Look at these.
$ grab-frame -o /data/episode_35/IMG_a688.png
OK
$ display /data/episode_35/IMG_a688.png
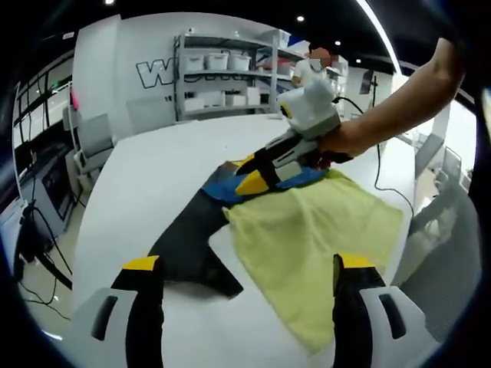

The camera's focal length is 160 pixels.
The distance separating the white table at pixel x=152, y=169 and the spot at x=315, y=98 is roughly 455mm.
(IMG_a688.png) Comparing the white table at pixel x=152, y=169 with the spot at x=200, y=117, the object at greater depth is the spot at x=200, y=117.
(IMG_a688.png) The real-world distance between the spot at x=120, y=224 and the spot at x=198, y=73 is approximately 2068mm.
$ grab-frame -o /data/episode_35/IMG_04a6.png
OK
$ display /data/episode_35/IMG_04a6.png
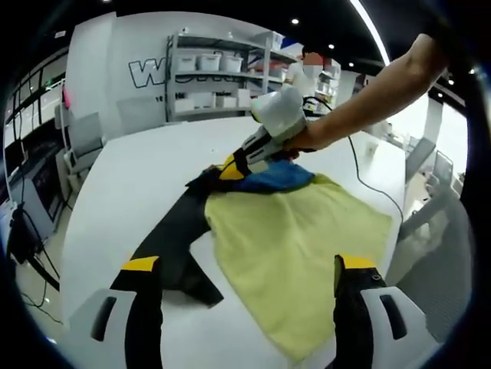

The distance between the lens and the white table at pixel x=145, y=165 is 435mm.
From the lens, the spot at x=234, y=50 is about 2211mm away.
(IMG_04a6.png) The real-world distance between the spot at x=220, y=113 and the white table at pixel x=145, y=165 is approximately 2523mm.
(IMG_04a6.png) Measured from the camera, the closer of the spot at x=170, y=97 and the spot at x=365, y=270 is the spot at x=365, y=270.
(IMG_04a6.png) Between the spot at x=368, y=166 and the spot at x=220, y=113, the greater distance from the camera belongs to the spot at x=220, y=113.
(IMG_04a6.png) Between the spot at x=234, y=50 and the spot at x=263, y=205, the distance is 3108mm.
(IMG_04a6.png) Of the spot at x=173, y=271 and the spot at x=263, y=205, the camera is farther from the spot at x=263, y=205.
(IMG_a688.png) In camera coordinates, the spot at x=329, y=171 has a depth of 396mm.
